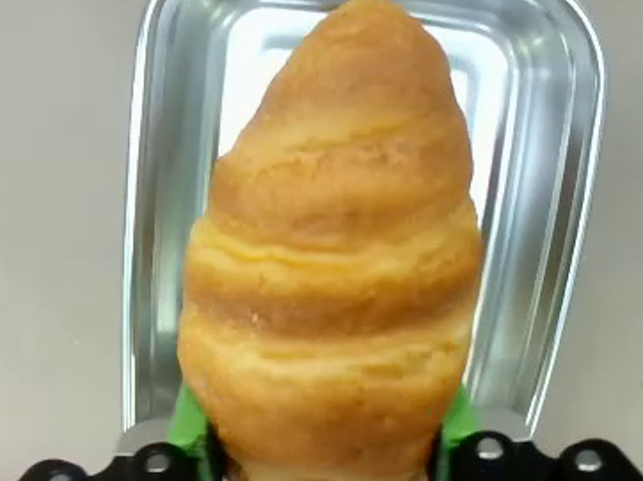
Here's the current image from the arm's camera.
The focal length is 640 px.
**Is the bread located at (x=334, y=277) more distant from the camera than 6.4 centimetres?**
yes

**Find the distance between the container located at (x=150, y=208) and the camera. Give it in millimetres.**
179 millimetres

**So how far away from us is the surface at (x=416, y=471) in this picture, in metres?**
0.122 metres

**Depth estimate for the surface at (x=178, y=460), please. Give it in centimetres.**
10.5 centimetres

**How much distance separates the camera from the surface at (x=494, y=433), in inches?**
4.3 inches

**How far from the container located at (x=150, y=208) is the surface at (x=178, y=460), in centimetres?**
9.1 centimetres

